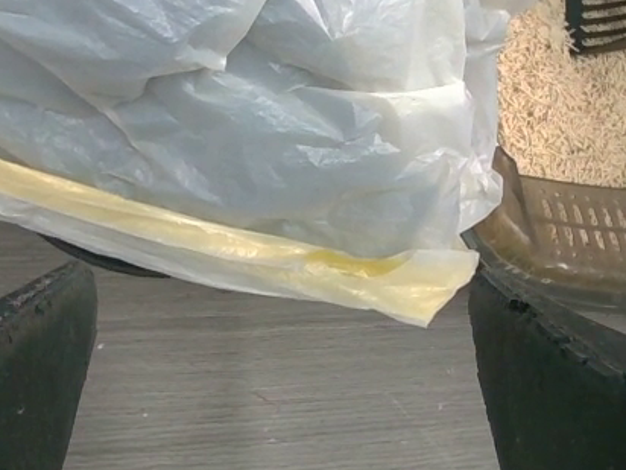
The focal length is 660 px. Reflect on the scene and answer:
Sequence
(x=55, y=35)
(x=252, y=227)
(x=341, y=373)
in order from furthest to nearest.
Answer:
(x=341, y=373) > (x=252, y=227) > (x=55, y=35)

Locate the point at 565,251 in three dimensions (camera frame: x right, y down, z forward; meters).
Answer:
(0.142, 0.009, 0.373)

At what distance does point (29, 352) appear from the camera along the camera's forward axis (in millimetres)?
111

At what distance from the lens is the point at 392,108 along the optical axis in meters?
0.18

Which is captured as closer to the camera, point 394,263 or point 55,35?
point 55,35

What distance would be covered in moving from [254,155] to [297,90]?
2.2 centimetres

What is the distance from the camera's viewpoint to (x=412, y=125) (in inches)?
7.41

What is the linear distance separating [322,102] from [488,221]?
0.21m

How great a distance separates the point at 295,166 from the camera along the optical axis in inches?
7.38

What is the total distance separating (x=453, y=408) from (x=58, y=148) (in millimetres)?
297

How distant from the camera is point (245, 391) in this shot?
1.243 ft

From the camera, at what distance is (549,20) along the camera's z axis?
19.52 inches

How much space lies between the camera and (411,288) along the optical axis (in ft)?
0.74

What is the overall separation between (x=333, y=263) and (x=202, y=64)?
0.08 m

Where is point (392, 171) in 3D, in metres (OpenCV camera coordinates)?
(0.024, -0.019, 0.196)

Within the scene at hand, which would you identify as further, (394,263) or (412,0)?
(394,263)

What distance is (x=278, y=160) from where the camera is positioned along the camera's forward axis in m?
0.19

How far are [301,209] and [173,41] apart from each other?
6.6cm

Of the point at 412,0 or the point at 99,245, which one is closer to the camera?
the point at 412,0

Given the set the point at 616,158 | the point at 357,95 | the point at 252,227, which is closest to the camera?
the point at 357,95

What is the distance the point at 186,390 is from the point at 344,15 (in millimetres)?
266

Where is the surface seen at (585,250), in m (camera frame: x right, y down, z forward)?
(0.154, 0.008, 0.378)

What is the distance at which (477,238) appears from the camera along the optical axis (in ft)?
1.21
